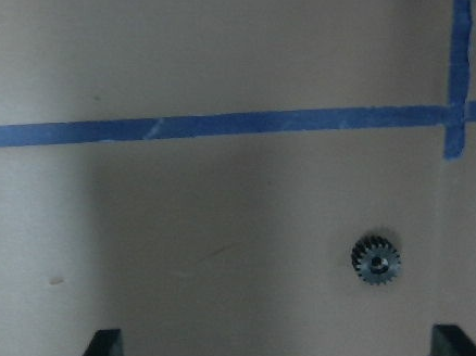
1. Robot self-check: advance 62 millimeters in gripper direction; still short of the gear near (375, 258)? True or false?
True
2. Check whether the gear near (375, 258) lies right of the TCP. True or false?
True
